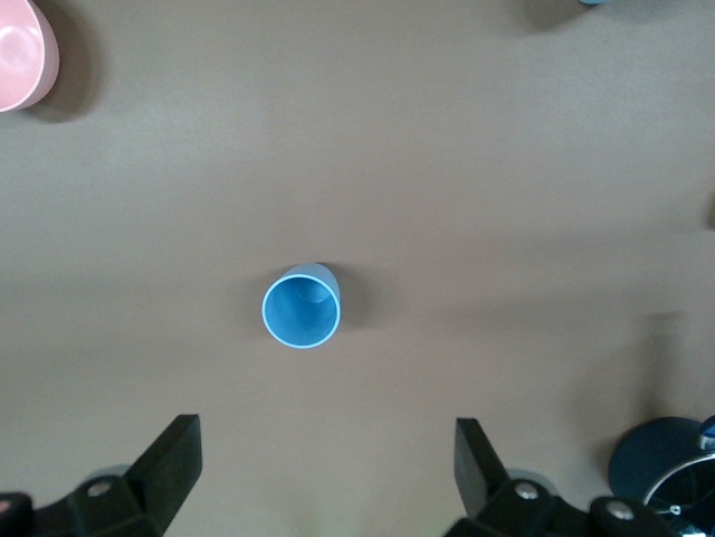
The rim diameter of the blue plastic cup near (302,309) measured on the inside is 0.070 m.
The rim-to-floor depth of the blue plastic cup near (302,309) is 0.101 m.
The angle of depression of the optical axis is 75°.
